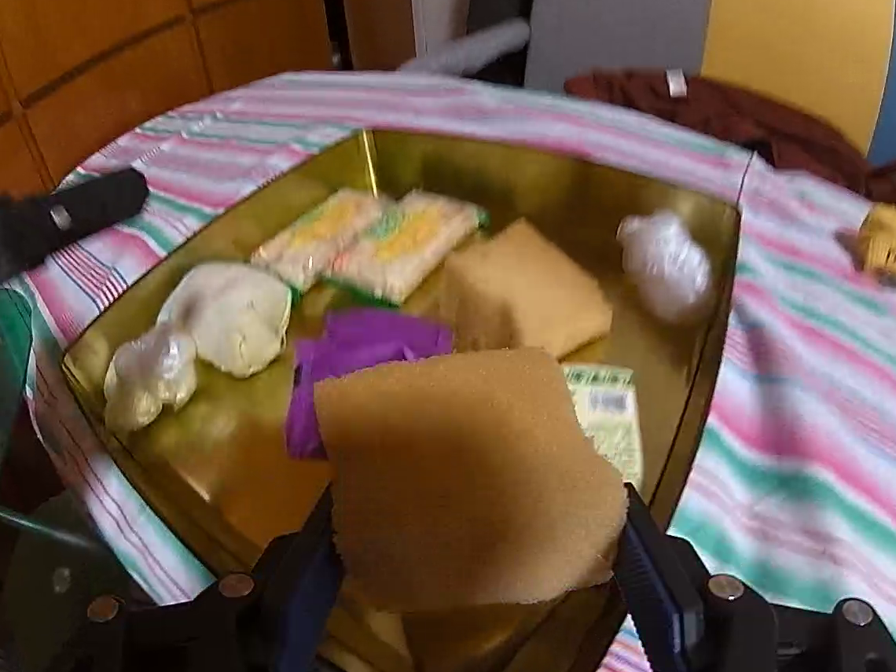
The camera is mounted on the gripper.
[request] How wide is the tan sponge from the gripper's point of view? Roughly is fine. Don't use digits.
[reply] two inches
[request] How far away from the viewer does the tan sponge sit? Roughly is fine. Don't use digits.
[reply] four inches
